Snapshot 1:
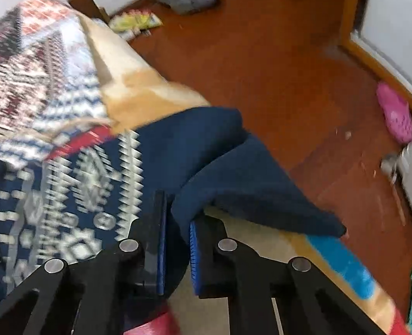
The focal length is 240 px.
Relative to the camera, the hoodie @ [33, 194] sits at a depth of 0.156 meters.
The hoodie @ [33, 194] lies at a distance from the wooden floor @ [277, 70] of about 0.858 meters.
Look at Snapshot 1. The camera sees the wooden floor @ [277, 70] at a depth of 0.809 meters.
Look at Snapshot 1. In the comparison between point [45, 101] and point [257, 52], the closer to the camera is point [45, 101].
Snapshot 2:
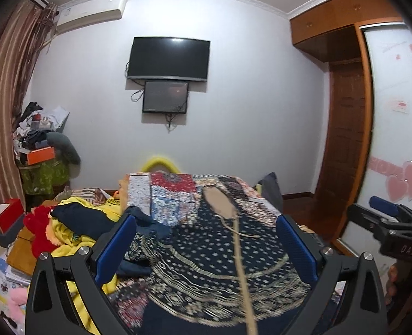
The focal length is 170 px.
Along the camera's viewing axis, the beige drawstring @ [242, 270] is 0.371 meters out.
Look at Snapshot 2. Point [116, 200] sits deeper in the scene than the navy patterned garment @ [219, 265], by 0.232 meters.
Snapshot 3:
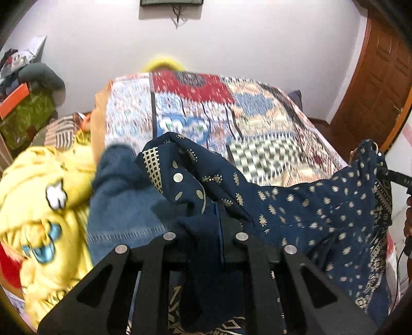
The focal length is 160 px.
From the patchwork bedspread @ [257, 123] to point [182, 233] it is 0.366 meters.
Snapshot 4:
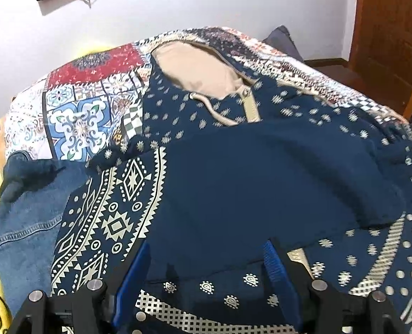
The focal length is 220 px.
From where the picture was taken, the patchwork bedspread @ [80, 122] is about 0.356 meters away.
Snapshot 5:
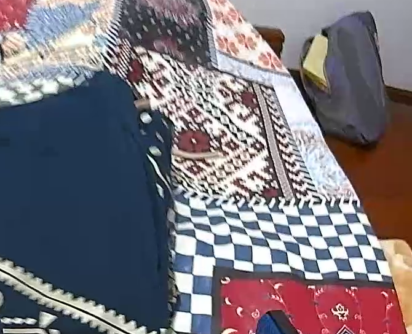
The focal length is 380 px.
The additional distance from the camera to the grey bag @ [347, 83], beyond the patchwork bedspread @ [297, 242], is 0.951 meters.
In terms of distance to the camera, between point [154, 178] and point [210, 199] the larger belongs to point [210, 199].
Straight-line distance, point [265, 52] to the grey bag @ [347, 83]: 0.789 meters.
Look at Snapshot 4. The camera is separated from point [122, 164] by 0.237 meters.
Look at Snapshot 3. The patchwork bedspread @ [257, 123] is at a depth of 0.385 meters.
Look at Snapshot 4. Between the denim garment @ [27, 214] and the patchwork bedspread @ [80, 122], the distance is 0.195 meters.
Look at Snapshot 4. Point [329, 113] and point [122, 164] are 0.266 meters apart.
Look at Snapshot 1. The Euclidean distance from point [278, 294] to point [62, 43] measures 0.449 meters.
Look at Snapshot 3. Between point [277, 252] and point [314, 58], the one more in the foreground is point [277, 252].
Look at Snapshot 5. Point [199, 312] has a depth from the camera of 0.236 meters.
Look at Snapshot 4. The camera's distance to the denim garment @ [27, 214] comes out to 0.239 meters.
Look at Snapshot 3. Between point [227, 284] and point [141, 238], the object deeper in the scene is point [141, 238].
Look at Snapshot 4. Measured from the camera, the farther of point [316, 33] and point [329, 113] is point [316, 33].
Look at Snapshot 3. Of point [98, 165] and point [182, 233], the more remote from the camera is point [98, 165].
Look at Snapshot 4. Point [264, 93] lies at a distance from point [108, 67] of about 0.404 meters.
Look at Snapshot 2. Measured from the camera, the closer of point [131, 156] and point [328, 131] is point [131, 156].
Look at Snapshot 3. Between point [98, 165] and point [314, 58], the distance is 1.811 meters.
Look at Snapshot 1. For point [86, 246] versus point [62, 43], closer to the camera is point [86, 246].
